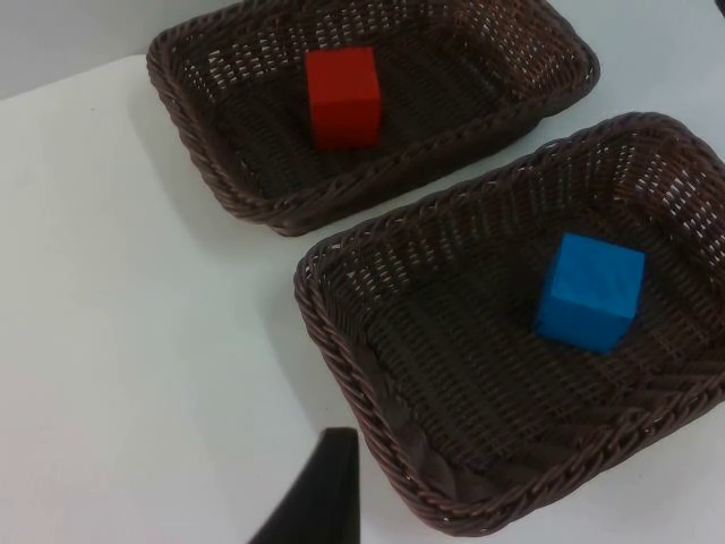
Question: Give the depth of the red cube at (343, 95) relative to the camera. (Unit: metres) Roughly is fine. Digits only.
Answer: 0.48

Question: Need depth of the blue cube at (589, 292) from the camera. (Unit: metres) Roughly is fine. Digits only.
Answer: 0.41

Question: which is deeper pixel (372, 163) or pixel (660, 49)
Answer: pixel (660, 49)

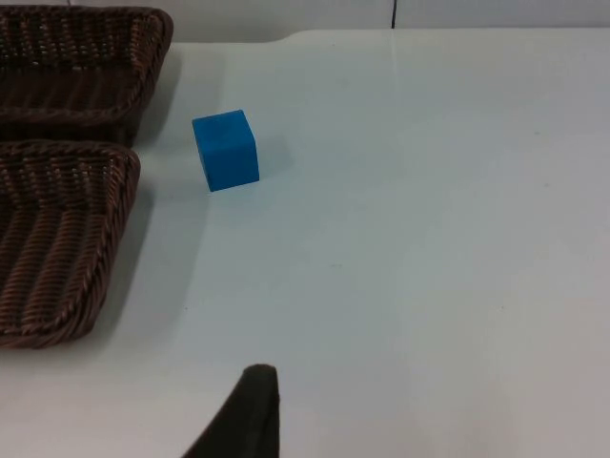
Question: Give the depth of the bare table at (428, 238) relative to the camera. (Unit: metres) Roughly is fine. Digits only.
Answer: 0.50

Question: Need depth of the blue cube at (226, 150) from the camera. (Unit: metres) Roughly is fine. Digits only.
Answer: 0.51

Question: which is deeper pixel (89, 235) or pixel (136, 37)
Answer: pixel (136, 37)

